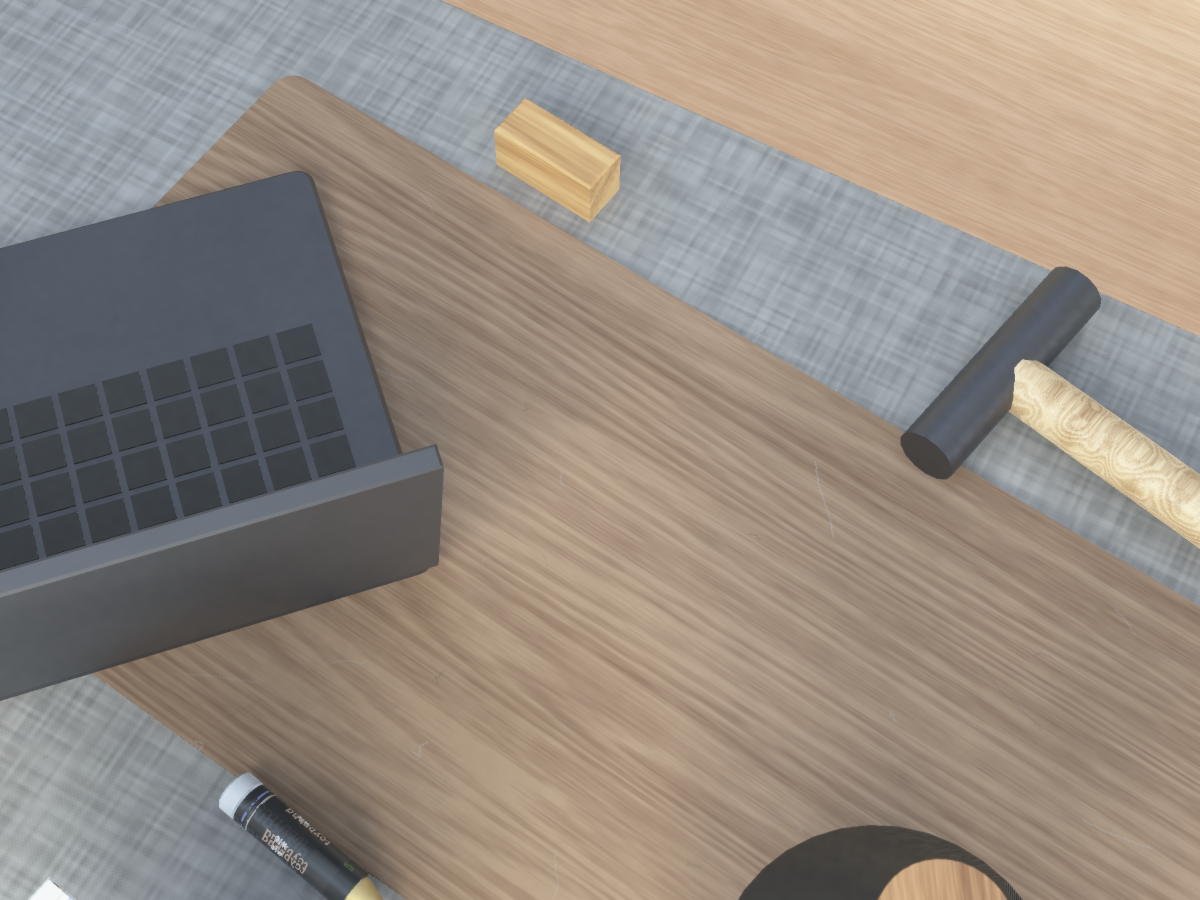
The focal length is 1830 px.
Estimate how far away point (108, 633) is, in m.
0.660
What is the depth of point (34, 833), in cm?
70.6
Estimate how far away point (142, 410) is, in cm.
77.3
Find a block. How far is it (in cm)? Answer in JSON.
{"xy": [557, 159], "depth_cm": 81.8}
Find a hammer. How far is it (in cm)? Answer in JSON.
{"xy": [1051, 408], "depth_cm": 76.7}
